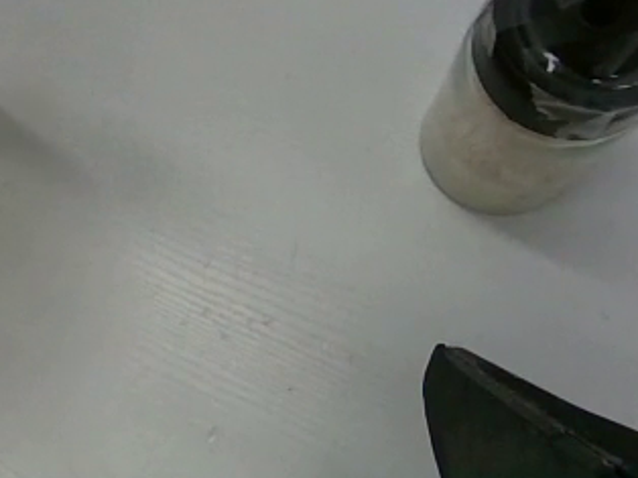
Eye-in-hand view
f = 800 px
(1) Pixel 271,295: more than 0.69 m from the lens or not? Yes or no?
Solution: no
(2) What's the distance to pixel 55,440 from the camera position? Report lengths in m.
Solution: 0.315 m
(3) how far apart pixel 55,440 and pixel 236,320
Report lengths in m.
Solution: 0.089 m
(4) please estimate depth for pixel 155,55
Report lengths in m.
Solution: 0.360 m
(5) Tell me the distance from the viewpoint to pixel 143,17. Report lengths in m.
Solution: 0.364 m
